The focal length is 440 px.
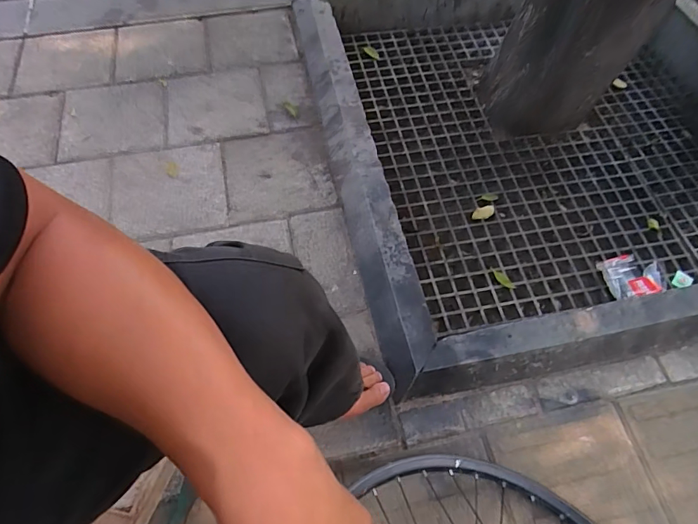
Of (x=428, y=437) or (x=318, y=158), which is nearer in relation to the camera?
(x=428, y=437)

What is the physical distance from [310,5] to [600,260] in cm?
97.1

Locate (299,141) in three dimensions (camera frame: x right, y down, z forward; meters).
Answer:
(-0.117, -0.284, 1.039)

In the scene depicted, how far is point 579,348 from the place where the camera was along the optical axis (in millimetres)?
777

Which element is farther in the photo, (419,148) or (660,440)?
(419,148)

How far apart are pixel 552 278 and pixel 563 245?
0.290ft

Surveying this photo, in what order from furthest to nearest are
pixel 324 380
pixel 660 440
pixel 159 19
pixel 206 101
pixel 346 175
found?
pixel 159 19 > pixel 206 101 > pixel 346 175 > pixel 660 440 > pixel 324 380

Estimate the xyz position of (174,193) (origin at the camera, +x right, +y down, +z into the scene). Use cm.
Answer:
(-38.5, -15.2, 97.3)

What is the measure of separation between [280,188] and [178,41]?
593 millimetres

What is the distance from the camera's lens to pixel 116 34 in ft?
4.001

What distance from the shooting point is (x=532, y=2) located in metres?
0.977

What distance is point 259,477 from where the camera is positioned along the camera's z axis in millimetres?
234

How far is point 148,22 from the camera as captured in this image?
1218mm

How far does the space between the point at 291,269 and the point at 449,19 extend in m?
1.218

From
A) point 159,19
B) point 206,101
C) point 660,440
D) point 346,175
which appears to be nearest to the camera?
point 660,440

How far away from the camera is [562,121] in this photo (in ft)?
3.521

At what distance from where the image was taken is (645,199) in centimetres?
103.2

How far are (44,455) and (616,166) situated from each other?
1215 mm

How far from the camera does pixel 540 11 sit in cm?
95.5

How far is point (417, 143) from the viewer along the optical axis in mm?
1096

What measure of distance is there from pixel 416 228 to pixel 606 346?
42.6 centimetres

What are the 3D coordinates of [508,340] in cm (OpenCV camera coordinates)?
(28.0, 13.7, 77.1)

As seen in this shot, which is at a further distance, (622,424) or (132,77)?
(132,77)
